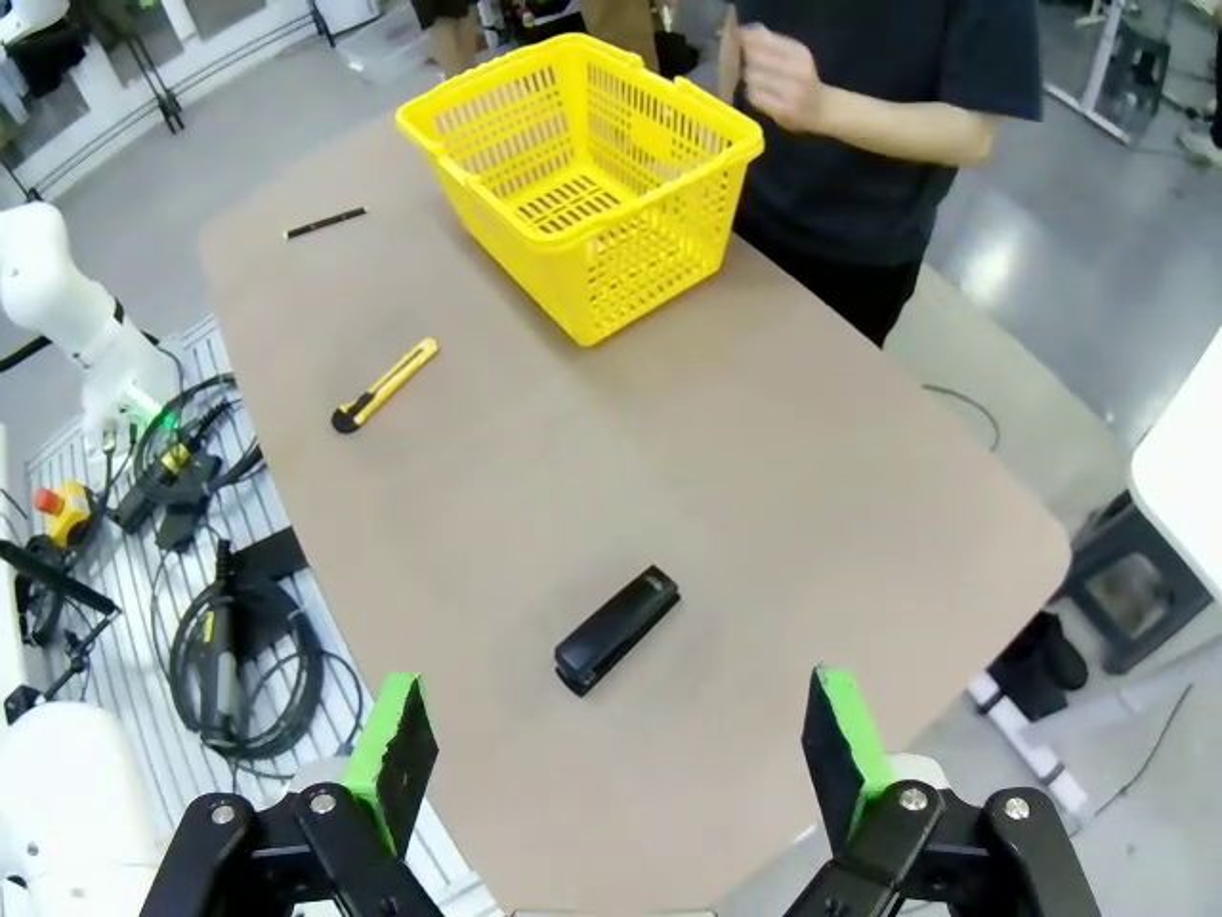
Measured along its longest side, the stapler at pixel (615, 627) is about 0.12 m.
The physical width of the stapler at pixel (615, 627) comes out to 0.04 m.
